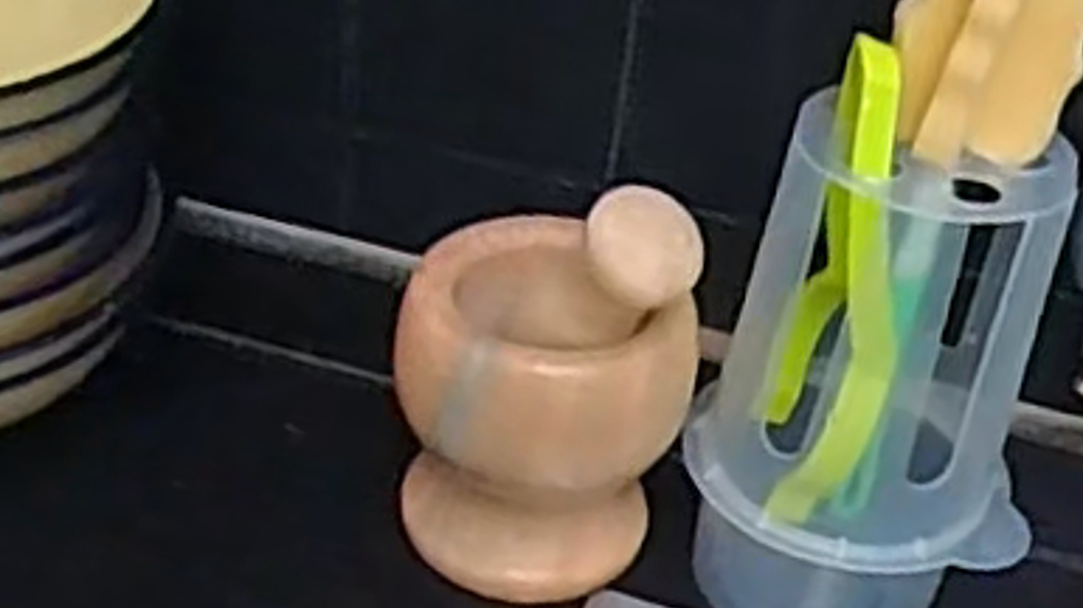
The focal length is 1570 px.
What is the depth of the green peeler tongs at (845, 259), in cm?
51.0
